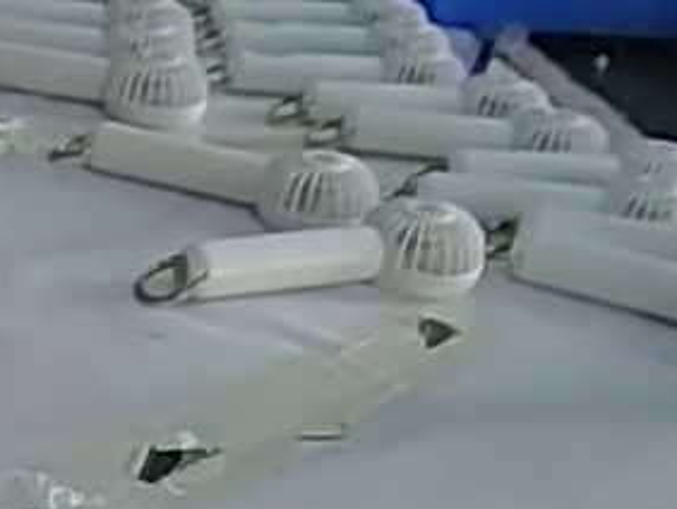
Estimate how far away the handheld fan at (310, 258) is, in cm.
65.0
